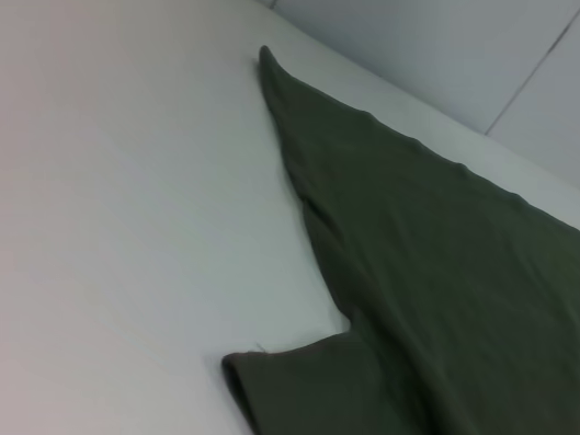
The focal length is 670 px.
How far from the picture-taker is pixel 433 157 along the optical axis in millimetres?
729

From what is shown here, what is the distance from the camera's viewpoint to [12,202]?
266mm

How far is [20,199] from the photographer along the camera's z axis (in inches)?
10.62

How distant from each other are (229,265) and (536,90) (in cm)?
86.2

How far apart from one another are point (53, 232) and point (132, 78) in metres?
0.207

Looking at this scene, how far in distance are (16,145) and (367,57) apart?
0.743 m

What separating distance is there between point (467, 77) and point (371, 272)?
70.7cm

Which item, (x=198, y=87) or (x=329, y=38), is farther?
(x=329, y=38)

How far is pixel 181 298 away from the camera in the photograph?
0.892 feet

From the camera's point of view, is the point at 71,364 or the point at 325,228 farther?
the point at 325,228

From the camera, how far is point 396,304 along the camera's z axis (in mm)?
372

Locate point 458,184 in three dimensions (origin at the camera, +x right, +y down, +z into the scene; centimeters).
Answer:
(17.6, -3.4, 69.6)

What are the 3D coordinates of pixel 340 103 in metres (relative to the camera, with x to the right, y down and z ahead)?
(0.052, -0.118, 0.694)

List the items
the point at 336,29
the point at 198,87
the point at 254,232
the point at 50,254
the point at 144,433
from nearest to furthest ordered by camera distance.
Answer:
the point at 144,433 → the point at 50,254 → the point at 254,232 → the point at 198,87 → the point at 336,29

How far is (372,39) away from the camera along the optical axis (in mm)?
967

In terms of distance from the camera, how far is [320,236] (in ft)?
1.268

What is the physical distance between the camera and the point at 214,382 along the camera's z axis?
0.241 meters

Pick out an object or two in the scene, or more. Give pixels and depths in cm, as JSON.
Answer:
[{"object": "shirt", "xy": [485, 332], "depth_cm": 41.0}]
